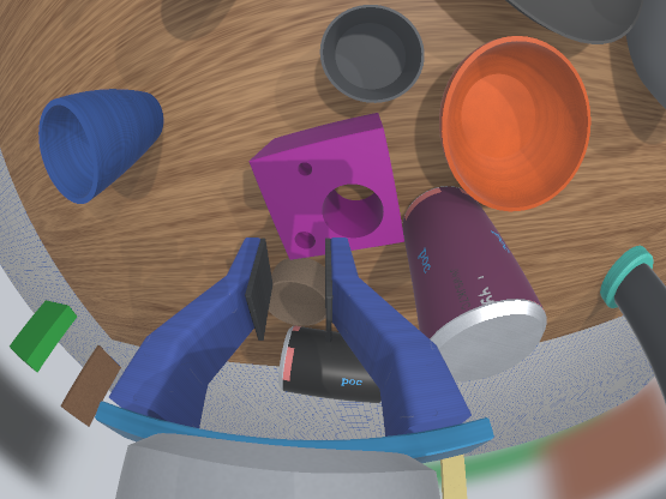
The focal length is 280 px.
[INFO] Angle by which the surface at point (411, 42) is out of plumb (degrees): 7 degrees
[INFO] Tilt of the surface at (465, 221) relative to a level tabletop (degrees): 90 degrees
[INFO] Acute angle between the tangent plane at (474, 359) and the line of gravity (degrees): 90 degrees
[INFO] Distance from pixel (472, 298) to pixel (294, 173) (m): 0.109 metres
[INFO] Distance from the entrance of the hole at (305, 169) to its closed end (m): 0.011 metres
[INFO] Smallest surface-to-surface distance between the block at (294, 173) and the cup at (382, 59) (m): 0.012 metres
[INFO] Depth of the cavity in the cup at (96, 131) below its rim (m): 0.082 metres
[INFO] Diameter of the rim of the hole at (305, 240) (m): 0.013 metres
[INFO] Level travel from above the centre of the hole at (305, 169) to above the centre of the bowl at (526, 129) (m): 0.132 metres
